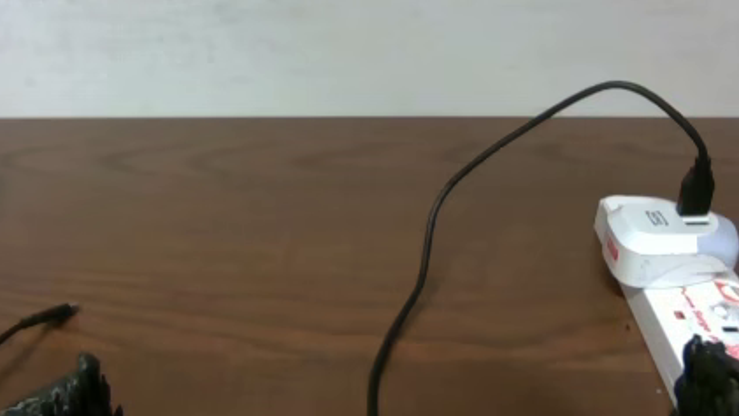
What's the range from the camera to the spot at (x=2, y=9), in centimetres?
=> 60.2 centimetres
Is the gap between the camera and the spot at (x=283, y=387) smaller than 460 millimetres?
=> yes
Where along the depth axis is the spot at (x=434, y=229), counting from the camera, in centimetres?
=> 43.3 centimetres
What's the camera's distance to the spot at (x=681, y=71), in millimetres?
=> 566 millimetres
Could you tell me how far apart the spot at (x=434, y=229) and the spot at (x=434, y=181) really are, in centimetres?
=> 7.3 centimetres
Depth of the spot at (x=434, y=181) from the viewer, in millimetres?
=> 494 millimetres
